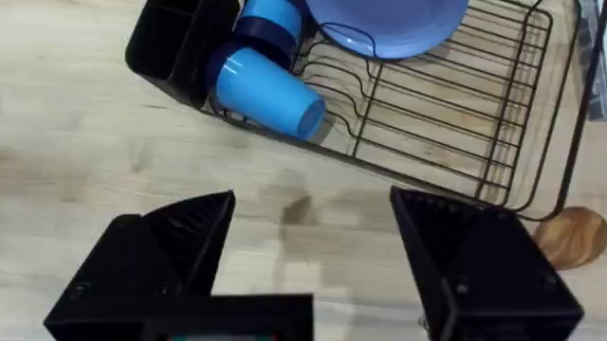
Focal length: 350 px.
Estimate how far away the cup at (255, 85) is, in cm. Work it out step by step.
Real size: about 13.4 cm
Edges: (210, 63), (322, 119)
Size in pixels = sqrt((322 - 210)^2 + (119 - 63)^2) = 125 px
Distance from the camera = focal length * real size / size in pixels = 350 * 13.4 / 125 = 37.5 cm
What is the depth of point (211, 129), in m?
0.461
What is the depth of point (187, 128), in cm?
46.1
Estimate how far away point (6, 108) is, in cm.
47.1
